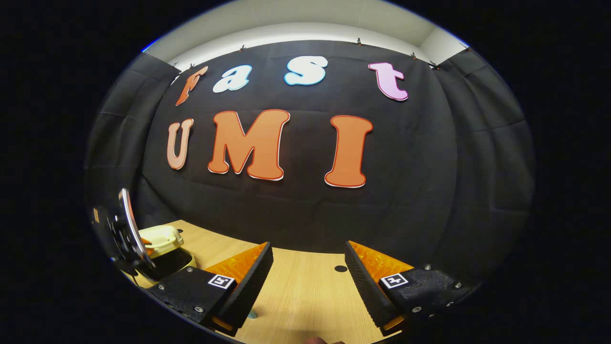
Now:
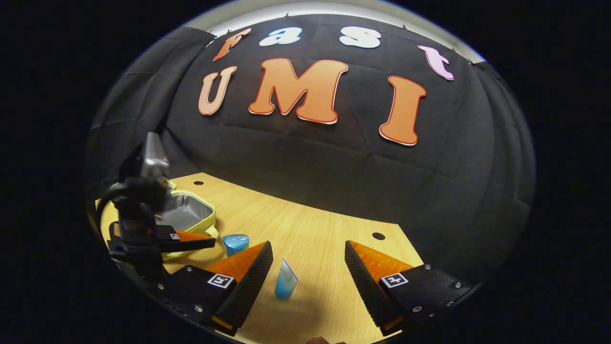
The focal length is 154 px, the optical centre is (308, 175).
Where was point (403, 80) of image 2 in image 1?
[346, 119]
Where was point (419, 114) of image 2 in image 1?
[365, 153]
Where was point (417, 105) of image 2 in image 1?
[363, 143]
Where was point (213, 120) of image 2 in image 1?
[181, 174]
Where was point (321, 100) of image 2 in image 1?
[268, 157]
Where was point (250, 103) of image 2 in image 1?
[208, 162]
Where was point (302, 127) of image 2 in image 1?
[255, 184]
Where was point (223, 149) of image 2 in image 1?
[194, 201]
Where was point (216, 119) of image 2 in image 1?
[184, 174]
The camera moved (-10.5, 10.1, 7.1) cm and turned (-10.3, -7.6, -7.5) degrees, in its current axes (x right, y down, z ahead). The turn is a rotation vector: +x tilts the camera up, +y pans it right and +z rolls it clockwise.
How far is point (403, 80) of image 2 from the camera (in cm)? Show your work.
Same point in image 1: (346, 119)
Lens distortion: too large to triangulate
Depth by eye ≈ 38.4 cm
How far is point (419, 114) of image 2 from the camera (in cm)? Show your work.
Same point in image 1: (365, 153)
Lens distortion: too large to triangulate
Depth by eye ≈ 41.1 cm
